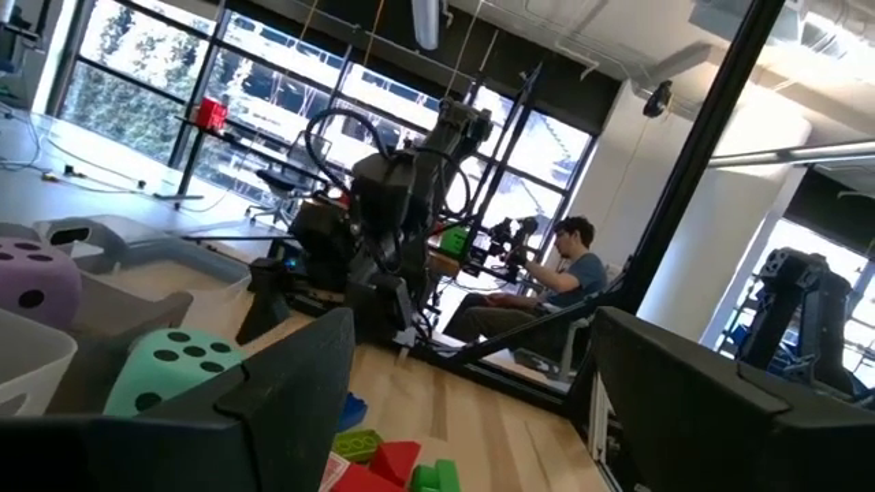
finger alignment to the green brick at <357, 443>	left: 0.09 m / down: 0.26 m
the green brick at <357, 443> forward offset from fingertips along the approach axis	0.24 m
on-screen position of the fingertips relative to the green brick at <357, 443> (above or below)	above
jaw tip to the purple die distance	0.41 m
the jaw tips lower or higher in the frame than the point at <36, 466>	higher
